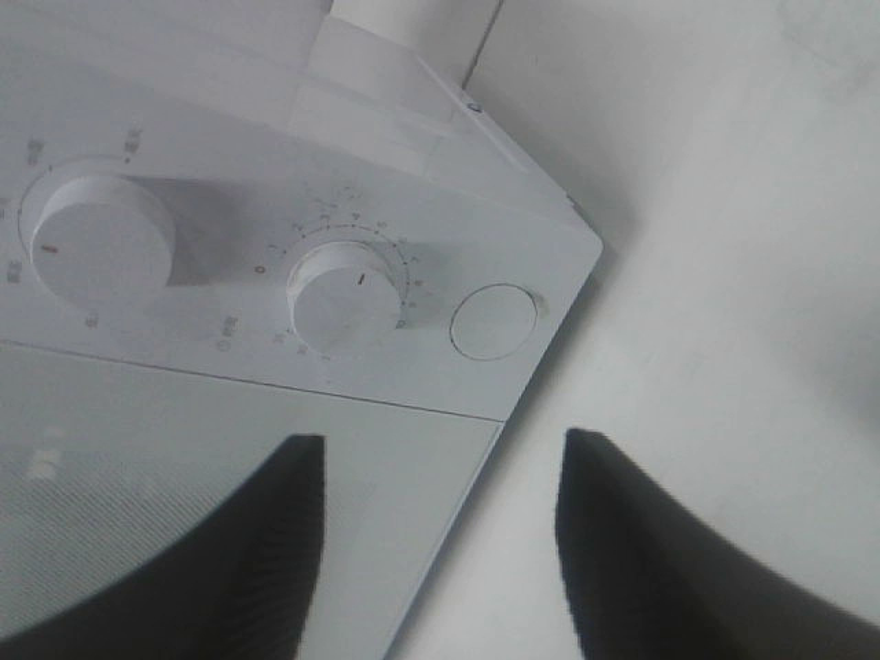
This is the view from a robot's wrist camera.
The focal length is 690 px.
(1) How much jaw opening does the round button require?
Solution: It's about 35 millimetres across.
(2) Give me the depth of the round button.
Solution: 263 millimetres, roughly.
